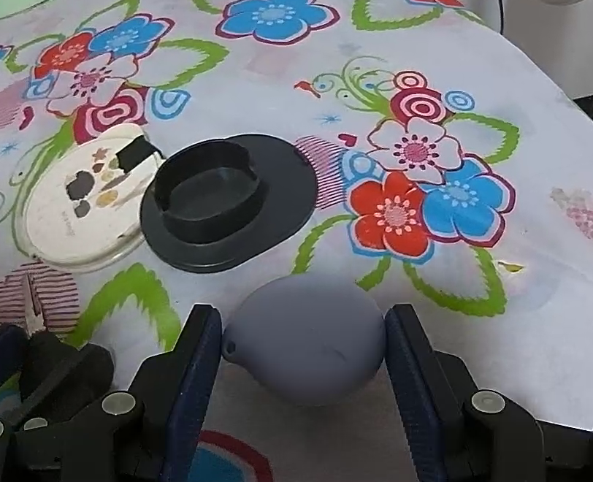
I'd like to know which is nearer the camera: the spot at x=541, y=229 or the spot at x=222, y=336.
The spot at x=222, y=336.
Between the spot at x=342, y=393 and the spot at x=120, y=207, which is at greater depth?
The spot at x=120, y=207.
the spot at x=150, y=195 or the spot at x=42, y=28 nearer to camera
The spot at x=150, y=195.
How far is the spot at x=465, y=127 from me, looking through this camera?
Approximately 0.190 meters.
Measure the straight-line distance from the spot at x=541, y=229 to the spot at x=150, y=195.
Approximately 0.155 meters.
